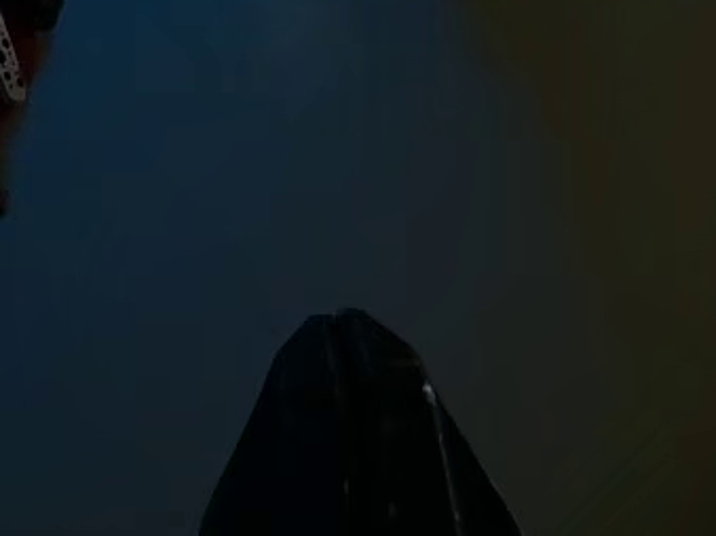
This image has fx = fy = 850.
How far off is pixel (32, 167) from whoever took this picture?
0.166 meters from the camera.
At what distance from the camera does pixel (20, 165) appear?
It's about 0.164 meters away.
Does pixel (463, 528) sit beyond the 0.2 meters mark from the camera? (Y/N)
N
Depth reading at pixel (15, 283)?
Looks like 0.169 meters.
